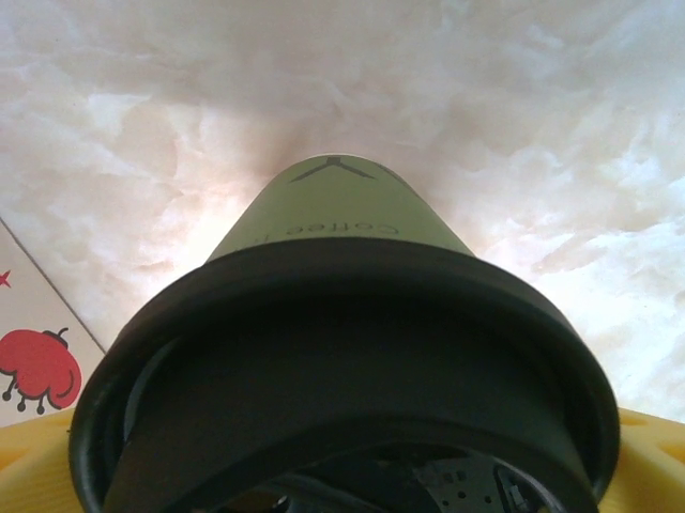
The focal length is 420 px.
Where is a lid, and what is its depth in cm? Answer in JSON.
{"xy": [343, 364], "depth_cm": 5.2}
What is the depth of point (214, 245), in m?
0.169
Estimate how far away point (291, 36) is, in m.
0.134
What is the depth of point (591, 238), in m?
0.172
